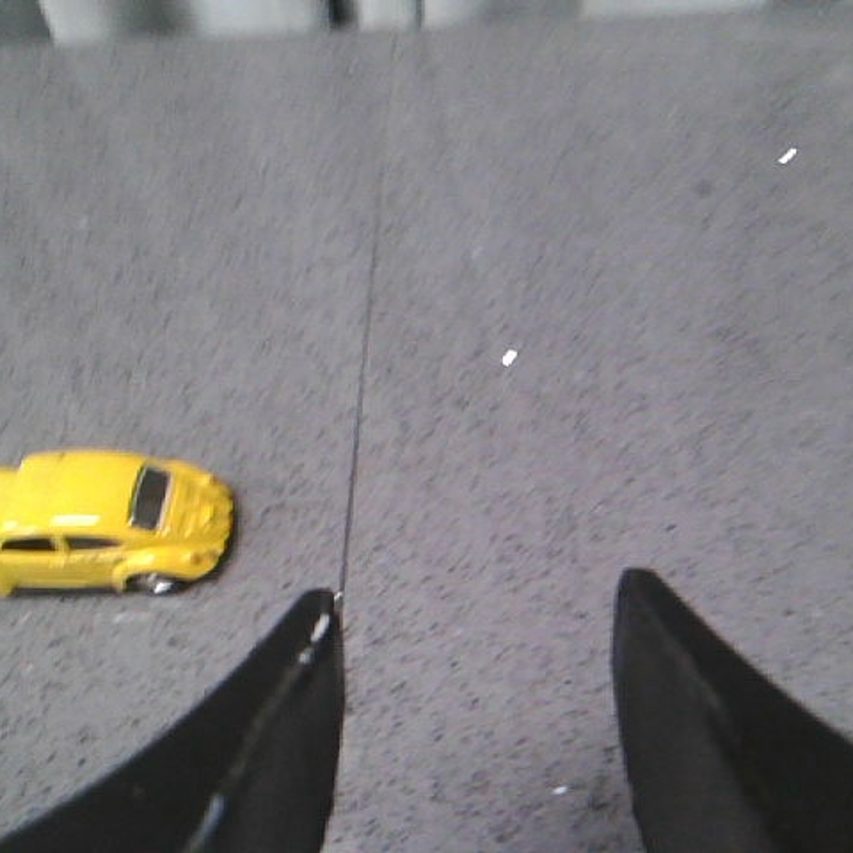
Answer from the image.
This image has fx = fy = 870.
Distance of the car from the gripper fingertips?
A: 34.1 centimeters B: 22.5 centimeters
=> B: 22.5 centimeters
